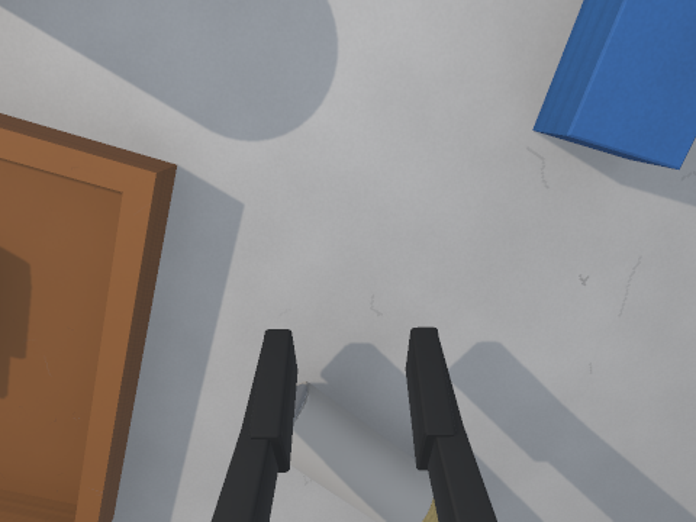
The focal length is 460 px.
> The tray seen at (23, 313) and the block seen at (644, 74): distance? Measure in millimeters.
162 millimeters.
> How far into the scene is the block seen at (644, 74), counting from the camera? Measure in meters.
0.094 meters.
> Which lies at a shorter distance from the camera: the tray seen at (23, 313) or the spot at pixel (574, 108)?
The spot at pixel (574, 108).
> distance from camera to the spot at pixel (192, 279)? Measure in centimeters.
12.8 centimeters.
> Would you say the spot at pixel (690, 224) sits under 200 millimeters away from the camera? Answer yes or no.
Yes.
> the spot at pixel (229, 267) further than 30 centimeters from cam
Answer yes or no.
No.
